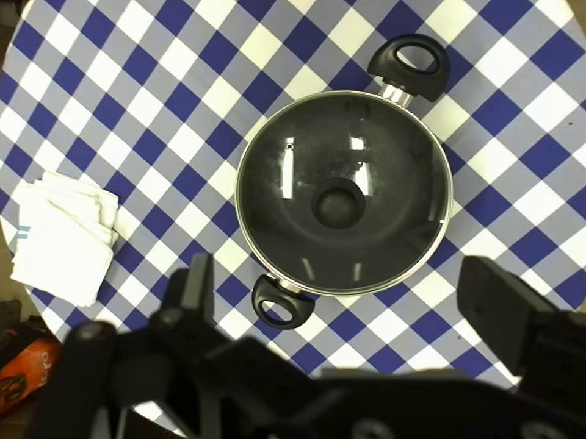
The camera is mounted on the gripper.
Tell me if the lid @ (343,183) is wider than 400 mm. no
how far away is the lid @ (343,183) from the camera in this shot The lid @ (343,183) sits about 48 cm away.
